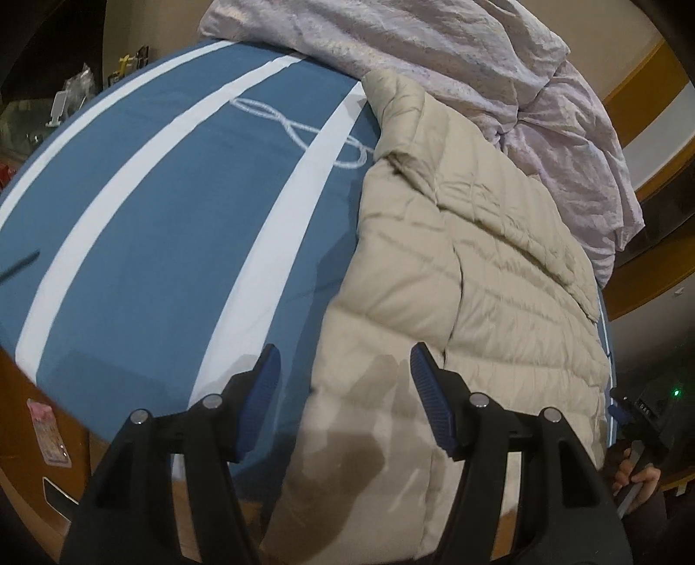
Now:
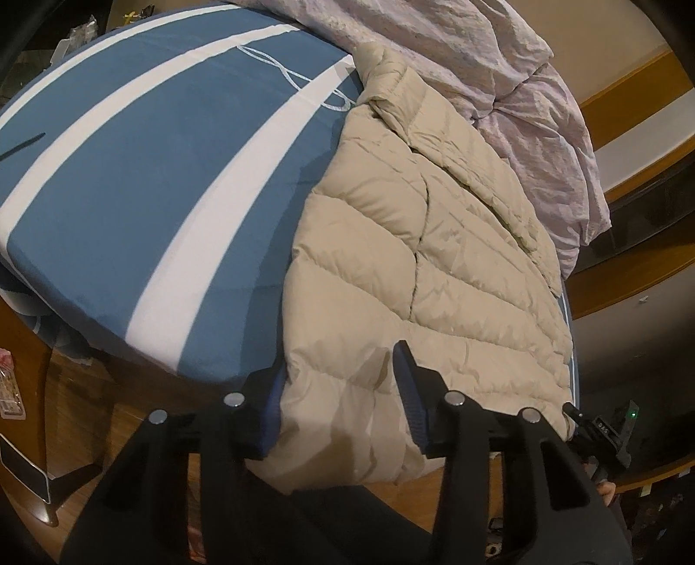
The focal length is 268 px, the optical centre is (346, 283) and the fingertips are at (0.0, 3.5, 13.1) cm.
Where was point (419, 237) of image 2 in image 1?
[450, 333]
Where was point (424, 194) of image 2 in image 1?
[457, 276]
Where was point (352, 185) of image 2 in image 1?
[376, 297]
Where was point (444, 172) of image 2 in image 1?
[476, 228]
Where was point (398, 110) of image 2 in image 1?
[422, 163]
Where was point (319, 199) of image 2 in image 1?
[340, 320]
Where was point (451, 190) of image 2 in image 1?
[484, 250]
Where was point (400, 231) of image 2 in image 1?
[430, 336]
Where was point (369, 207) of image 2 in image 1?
[396, 319]
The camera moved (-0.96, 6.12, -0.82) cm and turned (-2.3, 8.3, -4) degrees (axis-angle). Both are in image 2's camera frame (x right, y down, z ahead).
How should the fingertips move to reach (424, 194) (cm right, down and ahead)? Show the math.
Same point in image 1: (457, 276)
Lens distortion: too large to triangulate
Estimated depth ≈ 18.2 cm
Right of the camera ≈ 5.7 cm
Down from the camera ≈ -6.5 cm
From the fingertips = (right, down, depth) - fingertips = (5.7, -6.5, 18.2) - (0.0, 3.5, 13.1) = (5.7, -10.0, 5.1) cm
Between the fingers? no
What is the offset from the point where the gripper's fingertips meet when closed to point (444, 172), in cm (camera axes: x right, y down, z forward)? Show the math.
Same point in image 1: (476, 228)
Lens distortion: too large to triangulate
Estimated depth ≈ 24.7 cm
Right of the camera ≈ 10.1 cm
Down from the camera ≈ -11.5 cm
From the fingertips = (right, down, depth) - fingertips = (10.1, -11.5, 24.7) - (0.0, 3.5, 13.1) = (10.1, -15.0, 11.6) cm
Between the fingers? no
